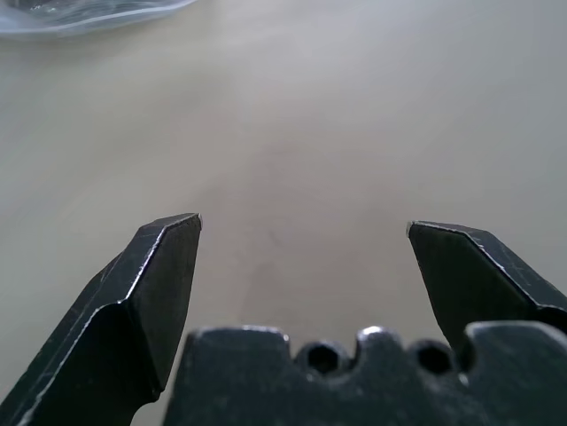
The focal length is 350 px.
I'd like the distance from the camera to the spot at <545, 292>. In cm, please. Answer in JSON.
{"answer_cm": 6.0}

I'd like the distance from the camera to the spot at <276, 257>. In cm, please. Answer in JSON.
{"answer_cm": 13.5}

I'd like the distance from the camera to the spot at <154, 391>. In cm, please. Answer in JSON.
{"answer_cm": 6.8}

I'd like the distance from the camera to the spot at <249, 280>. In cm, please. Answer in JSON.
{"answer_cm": 13.0}

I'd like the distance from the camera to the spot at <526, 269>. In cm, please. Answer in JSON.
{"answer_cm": 6.5}

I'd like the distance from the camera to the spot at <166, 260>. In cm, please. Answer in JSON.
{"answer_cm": 7.3}

